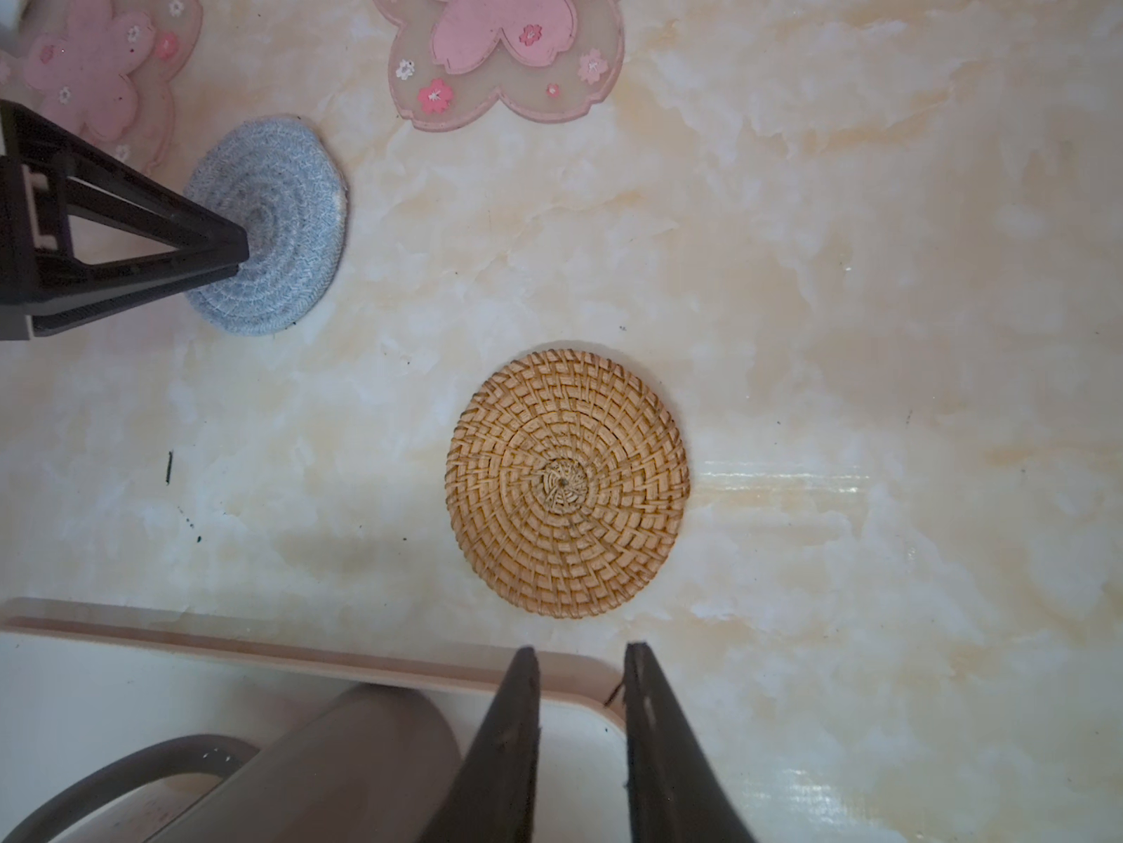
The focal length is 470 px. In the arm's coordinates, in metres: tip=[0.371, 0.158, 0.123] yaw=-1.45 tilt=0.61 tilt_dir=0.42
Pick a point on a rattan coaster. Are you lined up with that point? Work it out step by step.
Rattan coaster: pixel (567, 482)
Spot straight below the gripper: (625, 562)
Error right in the image ≈ -0.025 m
Error up in the image ≈ 0.030 m
Image right, in the arm's axes = (cos(yaw), sin(yaw)) = (cos(-1.45), sin(-1.45)) = (0.121, -0.993)
Image up, in the arm's axes = (-sin(yaw), cos(yaw)) = (0.993, 0.121)
Move = error right × image right + error up × image up = -0.025 × (0.121, -0.993) + 0.030 × (0.993, 0.121) = (0.027, 0.028) m
Goal = tip + move = (0.371, 0.158) + (0.027, 0.028) = (0.398, 0.186) m
Distance to move = √(0.027² + 0.028²) = 0.039 m
Lined up (within 0.02 m)? 0.039 ≥ 0.02, so no
